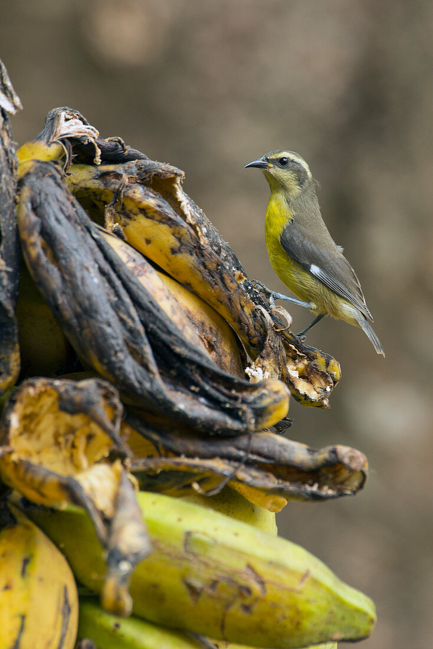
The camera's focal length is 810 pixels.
How much does the bananaquit measure along its longest side, in cm?
=> ~10.3 cm
Give the depth of the bananaquit relative to the camera. Answer in cm.
=> ~35.5 cm
